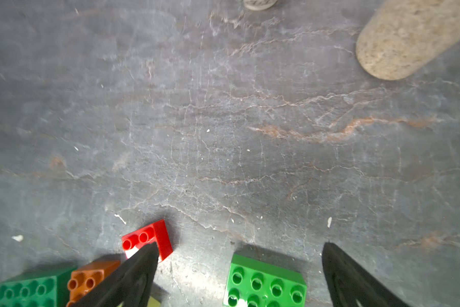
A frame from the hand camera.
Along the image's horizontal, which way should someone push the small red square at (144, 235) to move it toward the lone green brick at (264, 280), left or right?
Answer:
Right
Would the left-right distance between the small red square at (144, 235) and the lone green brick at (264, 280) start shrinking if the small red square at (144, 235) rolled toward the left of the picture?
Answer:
No
